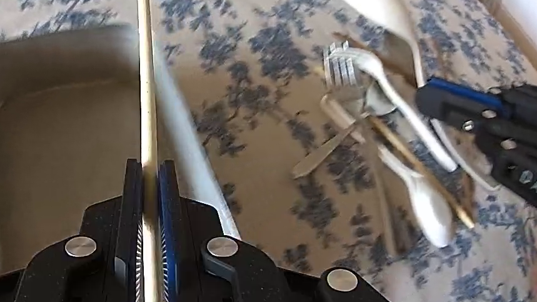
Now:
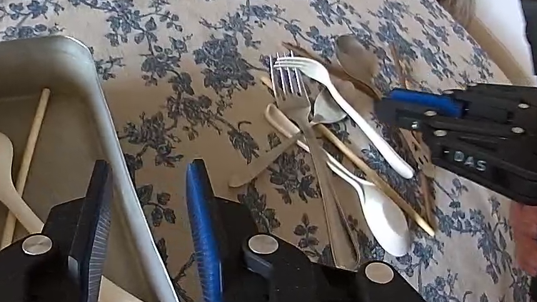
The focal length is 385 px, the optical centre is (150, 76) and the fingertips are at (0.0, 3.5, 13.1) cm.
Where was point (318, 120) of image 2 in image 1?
[370, 111]
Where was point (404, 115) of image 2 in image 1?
[453, 112]
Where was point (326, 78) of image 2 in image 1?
[378, 70]
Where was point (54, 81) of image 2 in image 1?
[117, 69]
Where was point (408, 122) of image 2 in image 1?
[459, 120]
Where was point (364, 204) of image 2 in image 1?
[412, 196]
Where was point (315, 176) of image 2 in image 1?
[368, 167]
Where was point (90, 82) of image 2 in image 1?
[157, 71]
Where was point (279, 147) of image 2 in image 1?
[335, 138]
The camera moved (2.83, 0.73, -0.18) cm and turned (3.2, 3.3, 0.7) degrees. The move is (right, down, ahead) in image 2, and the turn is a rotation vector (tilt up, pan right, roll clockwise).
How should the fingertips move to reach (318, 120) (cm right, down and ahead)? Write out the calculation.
In image 1: (370, 111)
Lens distortion: too large to triangulate
Depth ≈ 28.3 cm
Right of the camera ≈ 13.3 cm
Down from the camera ≈ 3.5 cm
Offset = (right, down, depth) − fingertips = (13.3, 3.5, 28.3) − (0.0, 3.5, 13.1) = (13.3, 0.0, 15.2) cm
Is that point where the fingertips would close? no
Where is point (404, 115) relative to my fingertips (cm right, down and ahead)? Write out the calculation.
In image 1: (453, 112)
Lens distortion: too large to triangulate
Depth ≈ 22.0 cm
Right of the camera ≈ 17.2 cm
Down from the camera ≈ 2.7 cm
Offset = (right, down, depth) − fingertips = (17.2, 2.7, 22.0) − (0.0, 3.5, 13.1) = (17.2, -0.8, 8.9) cm
Is that point where the fingertips would close? no
